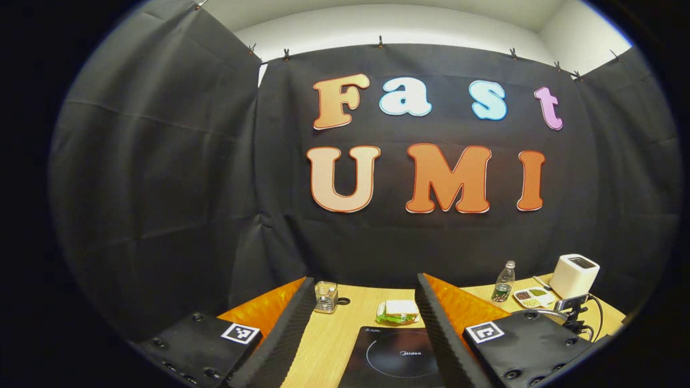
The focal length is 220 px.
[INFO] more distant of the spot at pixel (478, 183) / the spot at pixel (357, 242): the spot at pixel (357, 242)
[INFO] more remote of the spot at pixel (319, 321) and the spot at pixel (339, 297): the spot at pixel (339, 297)
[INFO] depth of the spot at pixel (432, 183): 796 millimeters
